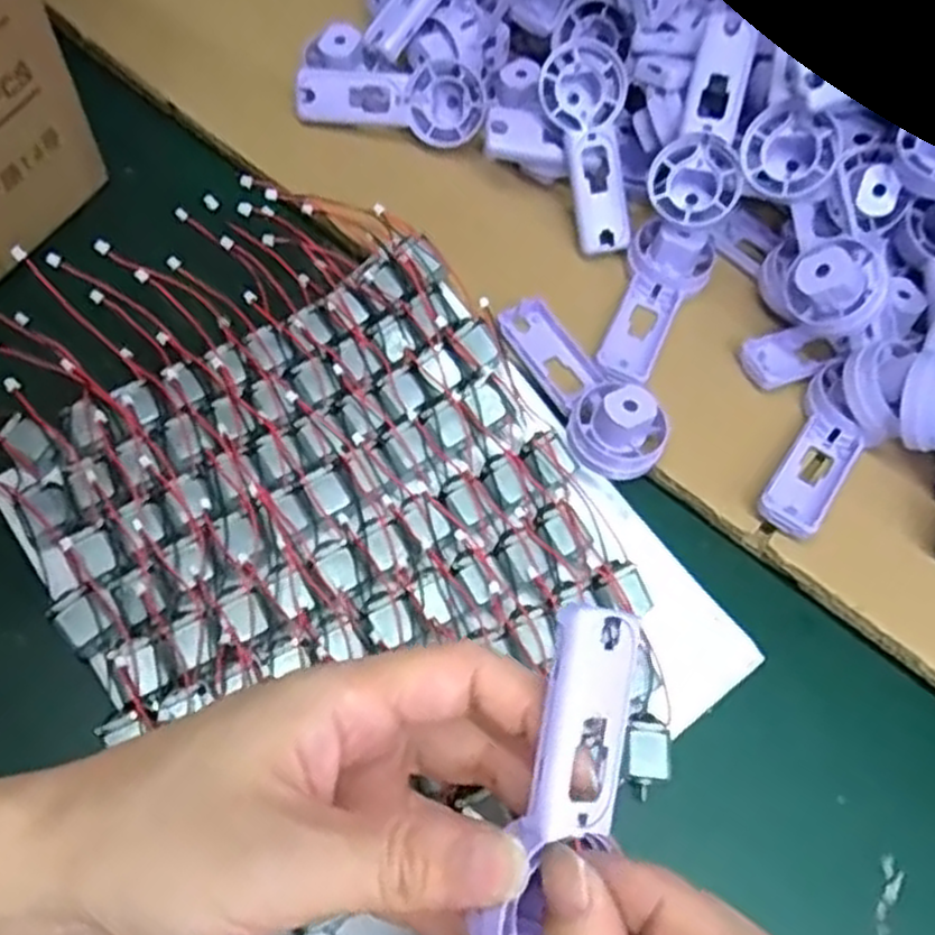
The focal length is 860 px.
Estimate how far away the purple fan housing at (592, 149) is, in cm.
40.2
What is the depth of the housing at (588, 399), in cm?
36.0
